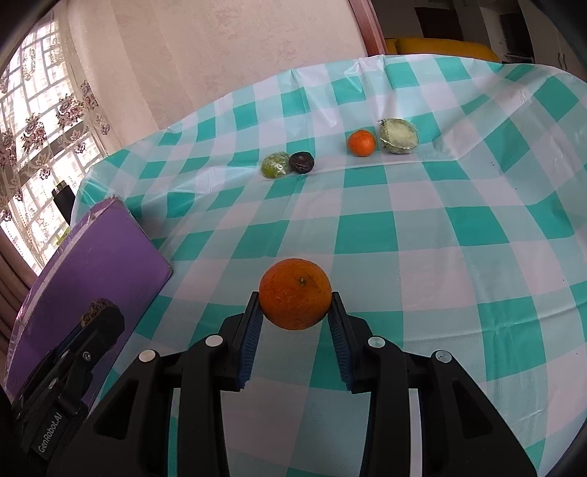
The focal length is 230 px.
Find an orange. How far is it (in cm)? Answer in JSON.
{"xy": [294, 288], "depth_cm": 10.3}
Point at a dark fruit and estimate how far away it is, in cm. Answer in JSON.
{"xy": [300, 161], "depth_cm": 33.2}
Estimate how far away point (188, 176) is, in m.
0.397
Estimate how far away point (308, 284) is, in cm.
10.4
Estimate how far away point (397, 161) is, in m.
0.288
